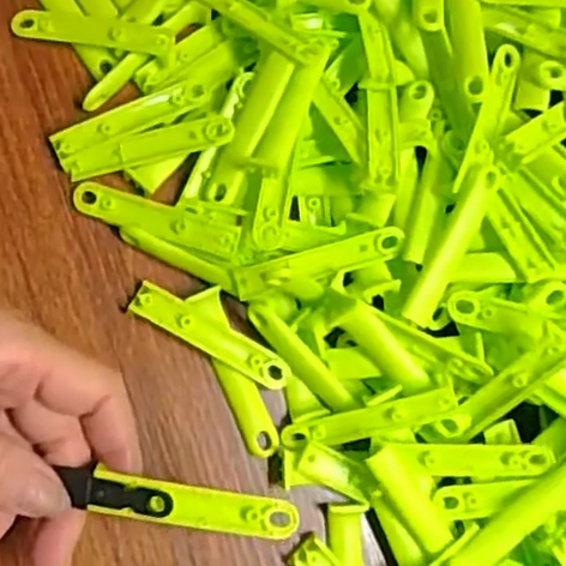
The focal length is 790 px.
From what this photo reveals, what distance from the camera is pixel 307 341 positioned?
1.150 feet

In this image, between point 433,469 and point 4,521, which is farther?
point 433,469

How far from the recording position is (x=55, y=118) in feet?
1.17

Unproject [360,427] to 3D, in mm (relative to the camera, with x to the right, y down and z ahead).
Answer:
(32, 61, 348)

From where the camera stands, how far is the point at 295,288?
352mm

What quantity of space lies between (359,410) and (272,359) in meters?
0.04

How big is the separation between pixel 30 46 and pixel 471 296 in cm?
23.0

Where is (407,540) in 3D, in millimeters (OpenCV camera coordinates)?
(52, 108, 352)

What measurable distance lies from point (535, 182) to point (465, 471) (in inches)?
5.06

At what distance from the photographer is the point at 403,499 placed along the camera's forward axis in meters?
0.35

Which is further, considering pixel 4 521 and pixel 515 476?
pixel 515 476

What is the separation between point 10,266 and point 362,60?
188 millimetres

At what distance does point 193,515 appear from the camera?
298 millimetres

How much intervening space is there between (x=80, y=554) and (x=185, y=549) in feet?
0.14

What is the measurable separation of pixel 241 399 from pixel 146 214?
9.1cm

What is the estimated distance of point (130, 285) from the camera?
35.1 centimetres

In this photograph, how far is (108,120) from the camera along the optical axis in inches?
13.71

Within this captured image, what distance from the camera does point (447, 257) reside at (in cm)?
34.5

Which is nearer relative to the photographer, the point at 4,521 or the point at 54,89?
the point at 4,521

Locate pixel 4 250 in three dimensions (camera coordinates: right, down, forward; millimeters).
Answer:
(-123, -15, 342)

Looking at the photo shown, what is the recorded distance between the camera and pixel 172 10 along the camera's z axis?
36.6cm
